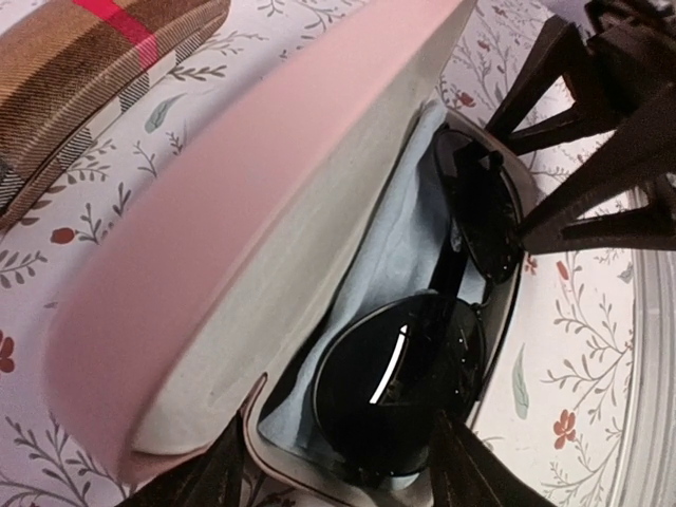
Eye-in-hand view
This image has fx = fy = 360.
For this image, determine the depth of point (x=355, y=336). Use cm. Round it.
Answer: 10 cm
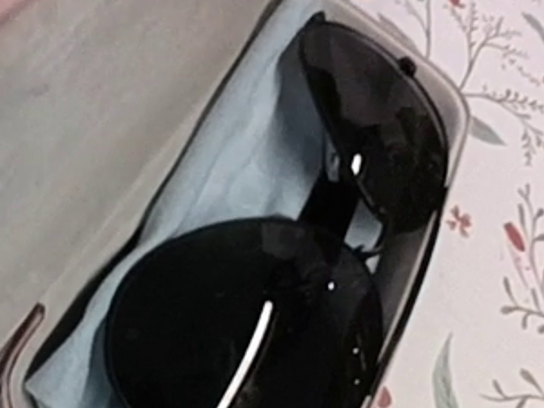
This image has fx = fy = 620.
For this image, determine the depth of point (x=20, y=323). Use cm. Round it.
Answer: 11 cm
